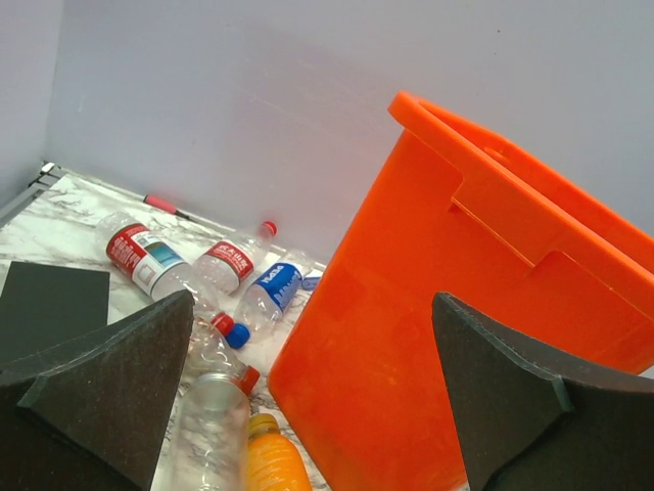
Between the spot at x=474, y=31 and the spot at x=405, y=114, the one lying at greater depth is the spot at x=474, y=31.
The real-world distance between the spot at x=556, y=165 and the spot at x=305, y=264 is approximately 49.4 centimeters.
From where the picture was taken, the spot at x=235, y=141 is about 66.6 centimeters away.
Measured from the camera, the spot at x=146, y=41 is 57.5 centimeters away.
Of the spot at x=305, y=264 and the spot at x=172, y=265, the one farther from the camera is the spot at x=305, y=264.
